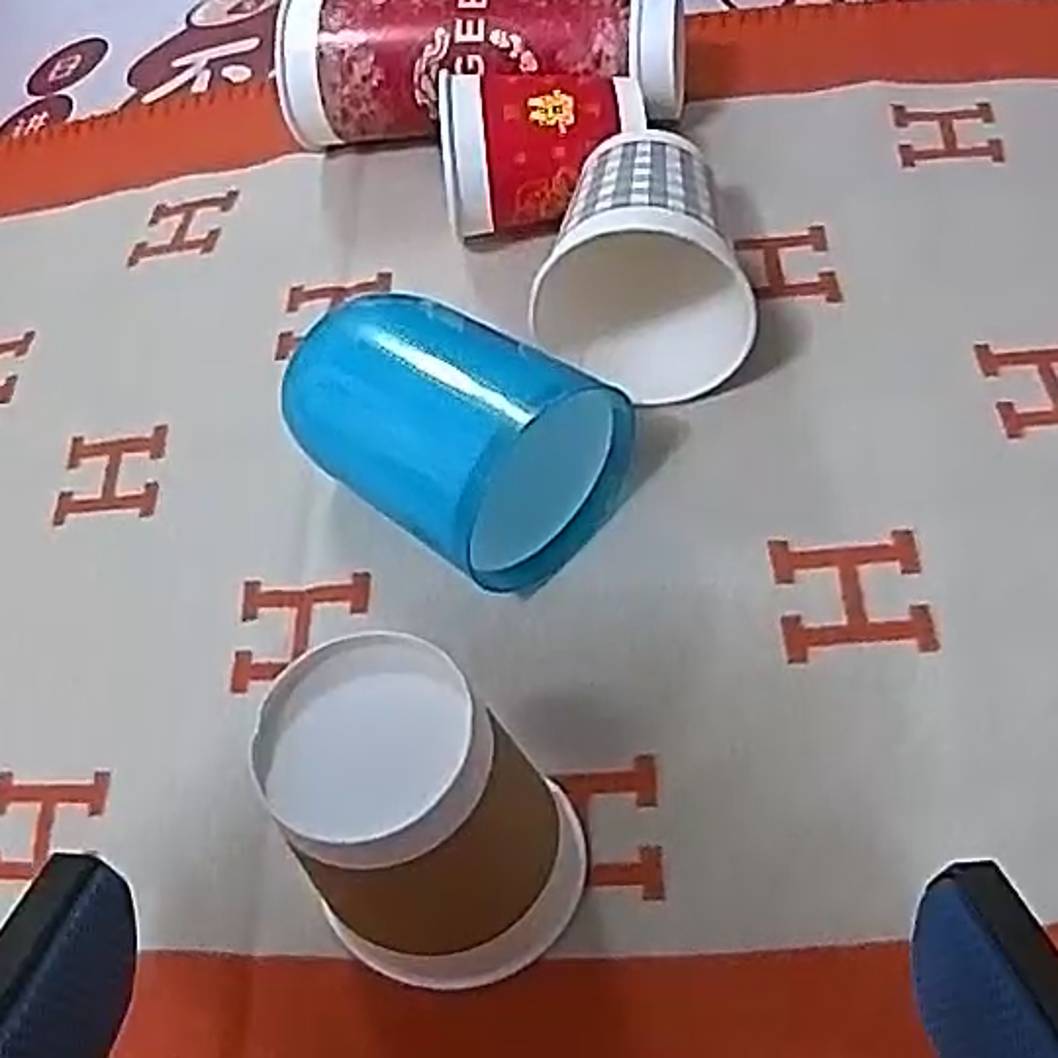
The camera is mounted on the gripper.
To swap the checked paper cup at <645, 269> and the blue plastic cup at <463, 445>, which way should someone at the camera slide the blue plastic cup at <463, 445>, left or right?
Right.
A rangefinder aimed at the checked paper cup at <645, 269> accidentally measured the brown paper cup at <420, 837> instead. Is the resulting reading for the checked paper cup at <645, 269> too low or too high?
Too low.
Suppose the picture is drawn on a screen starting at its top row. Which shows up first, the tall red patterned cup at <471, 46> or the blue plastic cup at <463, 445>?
The tall red patterned cup.
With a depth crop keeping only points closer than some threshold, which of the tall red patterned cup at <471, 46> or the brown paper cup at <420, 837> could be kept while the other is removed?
The brown paper cup.
